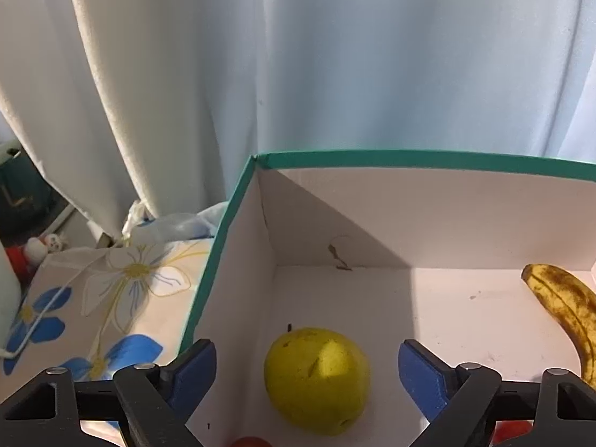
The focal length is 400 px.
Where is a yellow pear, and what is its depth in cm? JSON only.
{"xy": [314, 370], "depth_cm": 19.9}
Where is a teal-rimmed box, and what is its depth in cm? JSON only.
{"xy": [383, 250], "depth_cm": 30.0}
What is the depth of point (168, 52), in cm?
30.4
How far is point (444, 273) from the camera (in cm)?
30.4
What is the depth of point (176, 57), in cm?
31.3
